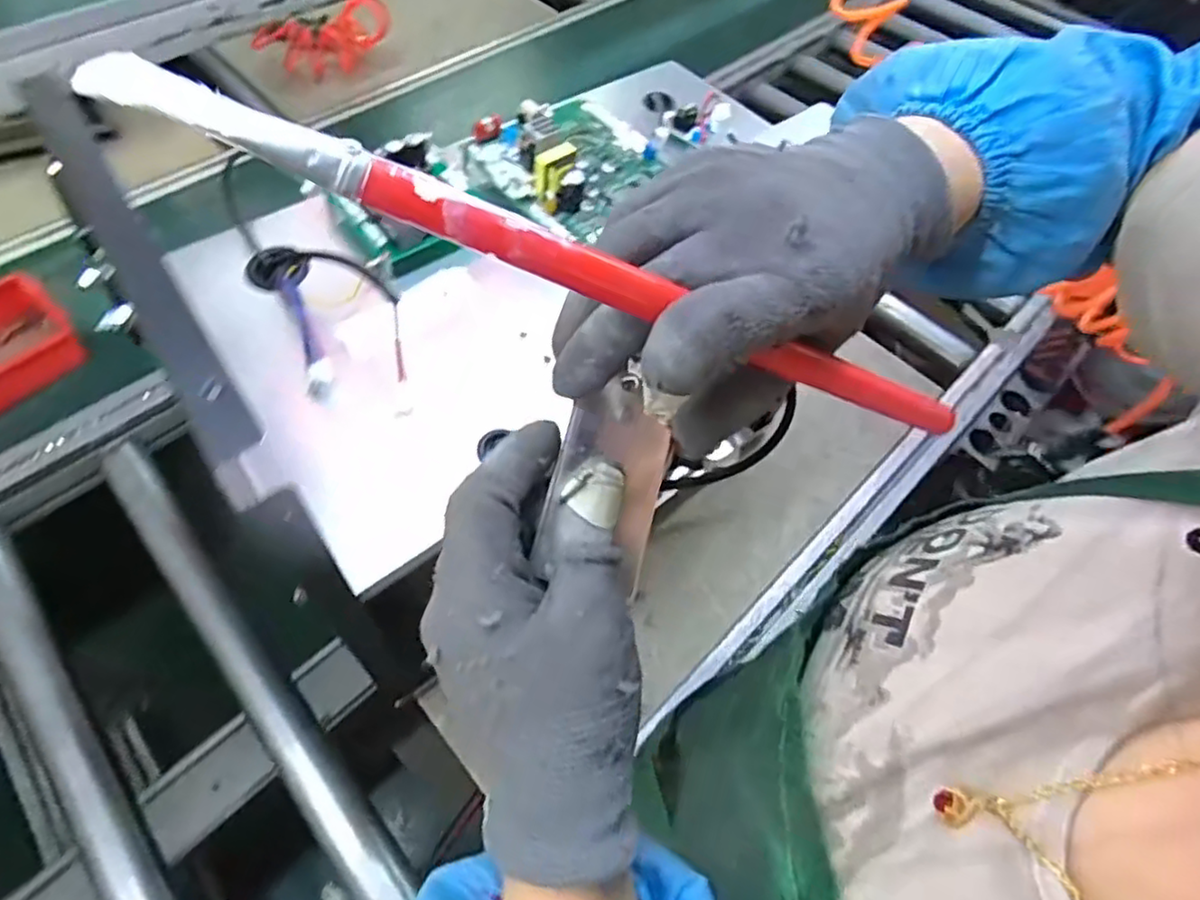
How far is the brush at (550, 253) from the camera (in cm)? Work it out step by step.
Edges: (83, 62), (954, 418)
True size across the line of sight ≈ 28.3 cm
Apparent size = √((954 - 83)² + (418 - 62)²) = 941 px
Focal length ≈ 670 px
Distance from the camera = focal length · true size / apparent size = 670 · 28.3 / 941 = 20.1 cm
